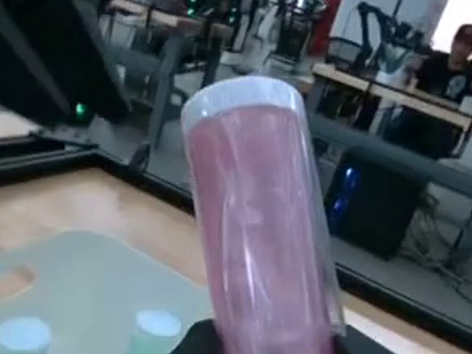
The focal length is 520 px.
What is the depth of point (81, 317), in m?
0.368
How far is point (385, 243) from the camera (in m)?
2.993
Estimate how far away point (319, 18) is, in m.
3.912
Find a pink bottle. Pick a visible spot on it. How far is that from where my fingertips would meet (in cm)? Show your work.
Where the fingertips would meet: at (282, 342), depth: about 10.9 cm
Pink bottle: at (244, 122), depth: about 10.5 cm
Ahead = object depth - fingertip depth = 10.5 - 10.9 = -0.4 cm
Right of the fingertips: about -0.8 cm
Down from the fingertips: about -4.5 cm
Total distance = sqrt(ahead^2 + right^2 + down^2) = sqrt((-0.4)^2 + (-0.8)^2 + (-4.5)^2) = 4.6 cm
